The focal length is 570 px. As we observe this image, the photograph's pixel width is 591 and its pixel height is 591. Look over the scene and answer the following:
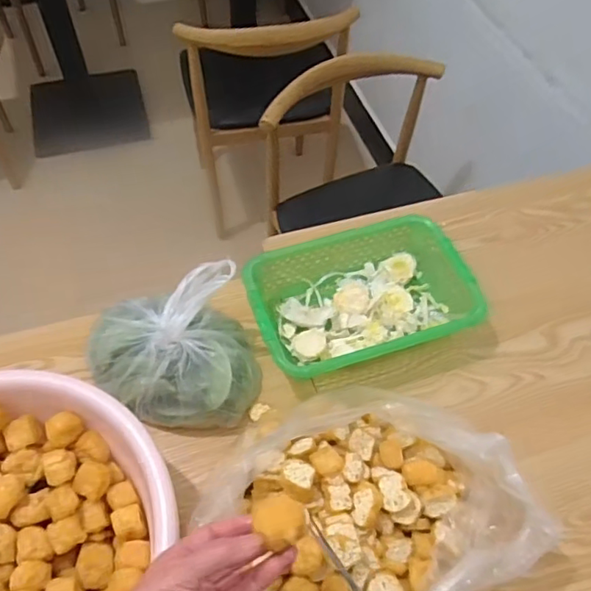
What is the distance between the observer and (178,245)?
2.14m

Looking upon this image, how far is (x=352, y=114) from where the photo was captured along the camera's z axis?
194.2cm

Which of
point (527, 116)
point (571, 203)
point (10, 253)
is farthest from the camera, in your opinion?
point (10, 253)

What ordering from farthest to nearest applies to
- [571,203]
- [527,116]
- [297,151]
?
1. [297,151]
2. [527,116]
3. [571,203]

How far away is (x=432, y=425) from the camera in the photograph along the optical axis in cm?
56.9

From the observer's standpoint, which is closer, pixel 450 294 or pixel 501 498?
pixel 501 498

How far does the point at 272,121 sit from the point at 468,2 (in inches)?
22.56

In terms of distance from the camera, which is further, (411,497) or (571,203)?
(571,203)

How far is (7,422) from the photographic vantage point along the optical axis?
0.57m

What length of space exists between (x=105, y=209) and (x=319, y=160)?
76.8 cm

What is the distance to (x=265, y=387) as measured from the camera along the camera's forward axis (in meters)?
0.70

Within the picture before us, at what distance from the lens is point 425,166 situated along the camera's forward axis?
1.53 metres

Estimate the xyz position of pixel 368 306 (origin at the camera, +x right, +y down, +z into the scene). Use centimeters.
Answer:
(9.4, 1.4, 74.4)

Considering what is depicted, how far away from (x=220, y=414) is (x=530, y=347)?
1.313ft

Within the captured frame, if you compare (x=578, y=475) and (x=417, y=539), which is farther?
(x=578, y=475)

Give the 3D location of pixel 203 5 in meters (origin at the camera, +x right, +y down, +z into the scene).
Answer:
(-0.353, -1.114, 2.257)

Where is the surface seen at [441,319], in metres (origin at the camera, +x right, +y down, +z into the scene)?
(0.187, 0.031, 0.742)

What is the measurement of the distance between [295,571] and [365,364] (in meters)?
0.28

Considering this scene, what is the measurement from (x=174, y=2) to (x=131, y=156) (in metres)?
0.60

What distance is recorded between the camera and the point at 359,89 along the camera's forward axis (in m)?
1.90

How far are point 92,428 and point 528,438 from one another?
0.49m

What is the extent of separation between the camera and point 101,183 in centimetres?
202.4

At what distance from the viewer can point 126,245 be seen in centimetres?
205.4
